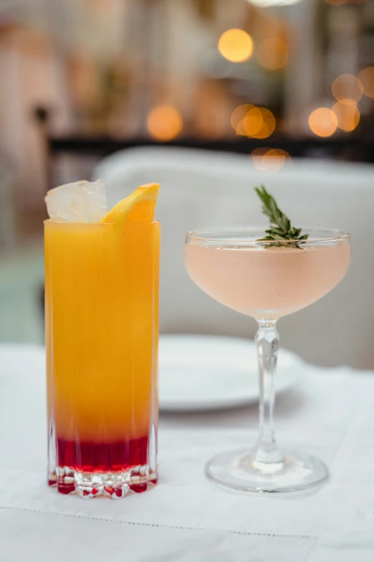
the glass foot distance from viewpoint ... 57.5 centimetres
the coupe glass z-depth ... 58.3 centimetres
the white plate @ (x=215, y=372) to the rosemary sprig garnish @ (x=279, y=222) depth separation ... 15.4 centimetres
